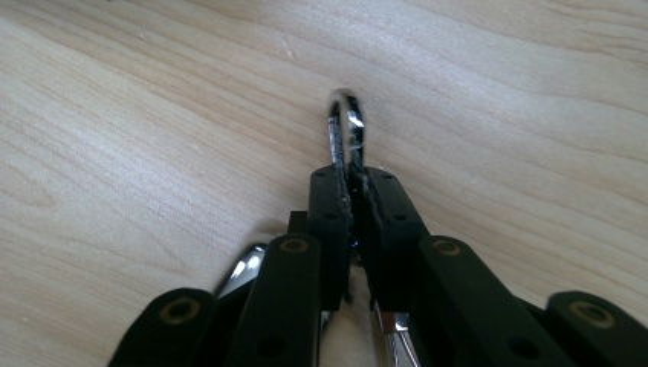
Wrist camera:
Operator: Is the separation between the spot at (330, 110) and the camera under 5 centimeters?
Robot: No.
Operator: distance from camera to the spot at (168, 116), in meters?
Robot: About 0.107 meters.
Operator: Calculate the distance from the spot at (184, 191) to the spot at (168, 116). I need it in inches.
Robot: About 1.0 inches.
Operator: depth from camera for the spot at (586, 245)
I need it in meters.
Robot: About 0.119 meters.
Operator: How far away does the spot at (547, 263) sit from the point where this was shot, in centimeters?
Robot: About 11.9 centimeters.
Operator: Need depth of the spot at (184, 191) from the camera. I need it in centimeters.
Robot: About 11.0 centimeters.
